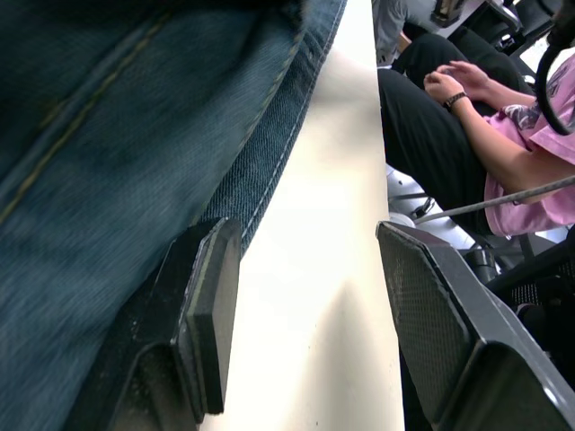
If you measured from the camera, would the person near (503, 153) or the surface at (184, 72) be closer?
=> The surface at (184, 72) sits closer.
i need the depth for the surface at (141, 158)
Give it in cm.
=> The surface at (141, 158) sits about 7.6 centimetres away.
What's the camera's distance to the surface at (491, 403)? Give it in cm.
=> That's 5.7 centimetres.
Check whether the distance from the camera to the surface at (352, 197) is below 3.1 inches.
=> no
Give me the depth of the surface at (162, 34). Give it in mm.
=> The depth is 93 millimetres.
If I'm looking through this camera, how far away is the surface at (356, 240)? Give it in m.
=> That's 0.134 metres.
